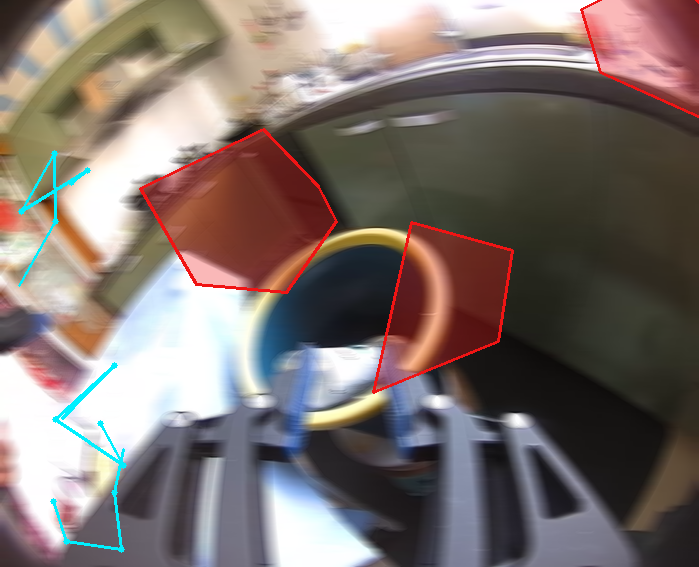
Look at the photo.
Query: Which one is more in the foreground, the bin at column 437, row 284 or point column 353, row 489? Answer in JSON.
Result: {"value": "bin at column 437, row 284"}
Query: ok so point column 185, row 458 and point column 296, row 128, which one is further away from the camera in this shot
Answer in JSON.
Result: {"value": "point column 296, row 128"}
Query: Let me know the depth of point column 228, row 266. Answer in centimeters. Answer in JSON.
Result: {"value_cm": 161.4}
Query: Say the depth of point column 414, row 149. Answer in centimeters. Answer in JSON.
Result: {"value_cm": 46.7}
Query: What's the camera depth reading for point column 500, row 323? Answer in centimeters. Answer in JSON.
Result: {"value_cm": 69.0}
